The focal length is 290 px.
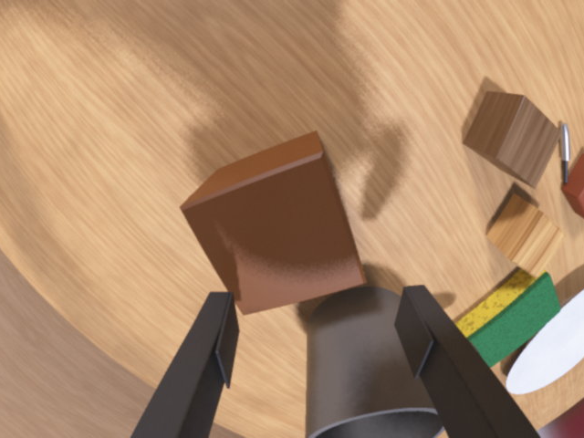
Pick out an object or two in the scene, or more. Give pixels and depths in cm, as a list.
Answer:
- plate [566, 337]: 21.2 cm
- block [513, 136]: 10.6 cm
- plug [565, 150]: 13.1 cm
- sponge [511, 315]: 16.5 cm
- cube [276, 227]: 10.6 cm
- mug [363, 371]: 12.7 cm

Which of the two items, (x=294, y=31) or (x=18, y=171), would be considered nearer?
(x=294, y=31)

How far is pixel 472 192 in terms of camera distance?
0.155m

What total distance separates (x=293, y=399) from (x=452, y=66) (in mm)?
300

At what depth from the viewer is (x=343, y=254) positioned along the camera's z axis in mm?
110

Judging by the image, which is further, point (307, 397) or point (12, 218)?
point (12, 218)

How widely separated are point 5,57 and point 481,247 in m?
0.382

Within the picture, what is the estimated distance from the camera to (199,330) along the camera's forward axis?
0.273 ft

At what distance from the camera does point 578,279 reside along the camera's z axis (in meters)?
0.182

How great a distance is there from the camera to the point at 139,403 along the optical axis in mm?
343

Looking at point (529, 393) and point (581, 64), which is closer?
point (581, 64)

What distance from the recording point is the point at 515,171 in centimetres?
11.3

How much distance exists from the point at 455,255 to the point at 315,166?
13.6cm

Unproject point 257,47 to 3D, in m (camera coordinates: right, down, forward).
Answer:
(-0.017, -0.086, 0.129)

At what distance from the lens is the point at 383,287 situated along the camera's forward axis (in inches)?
7.35

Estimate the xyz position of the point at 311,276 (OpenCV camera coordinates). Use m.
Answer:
(0.008, 0.023, 0.115)

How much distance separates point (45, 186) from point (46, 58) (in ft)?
0.312

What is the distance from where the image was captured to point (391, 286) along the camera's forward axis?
18.6 centimetres
